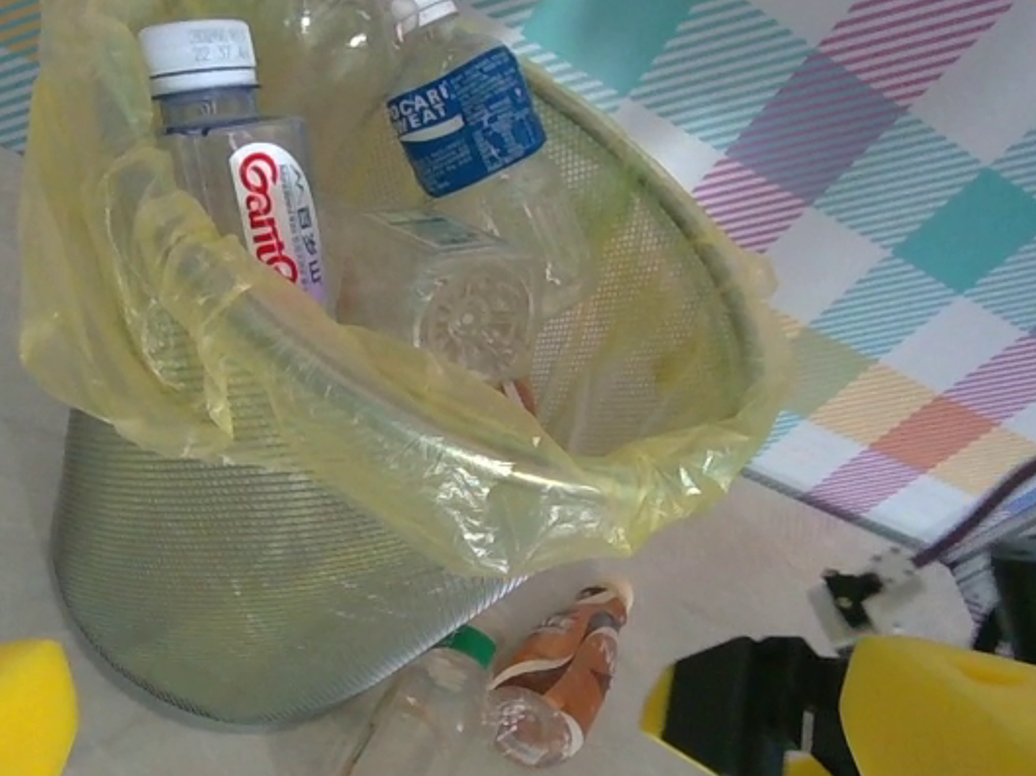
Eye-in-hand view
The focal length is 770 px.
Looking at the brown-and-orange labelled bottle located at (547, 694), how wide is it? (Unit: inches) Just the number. 2.2
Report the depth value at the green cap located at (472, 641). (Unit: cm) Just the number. 43.8
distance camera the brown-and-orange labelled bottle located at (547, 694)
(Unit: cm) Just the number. 41.8
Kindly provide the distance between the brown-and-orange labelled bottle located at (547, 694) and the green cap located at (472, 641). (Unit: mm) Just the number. 50
